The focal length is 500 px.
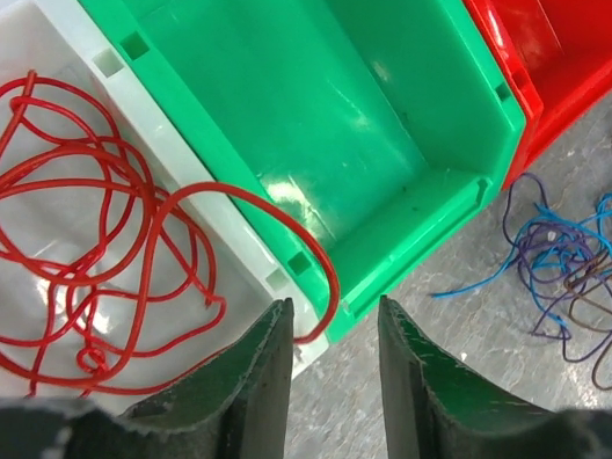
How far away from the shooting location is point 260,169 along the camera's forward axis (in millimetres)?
254

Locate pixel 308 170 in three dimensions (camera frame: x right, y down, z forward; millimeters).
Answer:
(2, -30, 262)

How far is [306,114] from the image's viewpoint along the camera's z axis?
0.260 meters

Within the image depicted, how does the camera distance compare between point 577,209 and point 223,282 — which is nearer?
point 223,282

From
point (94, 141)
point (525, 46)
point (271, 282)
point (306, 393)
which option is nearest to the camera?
point (271, 282)

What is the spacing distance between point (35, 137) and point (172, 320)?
10.0 centimetres

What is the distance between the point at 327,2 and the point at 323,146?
0.072 metres

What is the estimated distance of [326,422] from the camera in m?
0.277

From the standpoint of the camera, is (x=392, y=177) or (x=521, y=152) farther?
(x=392, y=177)

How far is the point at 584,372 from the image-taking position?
1.092ft

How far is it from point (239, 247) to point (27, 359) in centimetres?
12.1

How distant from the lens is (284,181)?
258 millimetres

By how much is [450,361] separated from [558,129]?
0.721 ft

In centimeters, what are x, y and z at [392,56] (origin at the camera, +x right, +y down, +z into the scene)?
(4.2, -8.3, 24.0)

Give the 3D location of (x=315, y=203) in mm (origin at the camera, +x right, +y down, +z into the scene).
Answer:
(6, -13, 264)

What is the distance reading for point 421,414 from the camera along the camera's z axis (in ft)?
0.229

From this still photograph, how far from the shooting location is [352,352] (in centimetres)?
27.9

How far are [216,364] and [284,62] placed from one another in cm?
19.4

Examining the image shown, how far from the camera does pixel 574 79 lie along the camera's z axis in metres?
0.268

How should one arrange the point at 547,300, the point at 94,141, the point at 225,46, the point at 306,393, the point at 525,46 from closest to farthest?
the point at 94,141, the point at 225,46, the point at 306,393, the point at 525,46, the point at 547,300

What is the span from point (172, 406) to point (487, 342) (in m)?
0.272

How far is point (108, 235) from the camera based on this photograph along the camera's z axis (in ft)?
0.700

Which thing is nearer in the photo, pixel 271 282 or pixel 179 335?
pixel 271 282
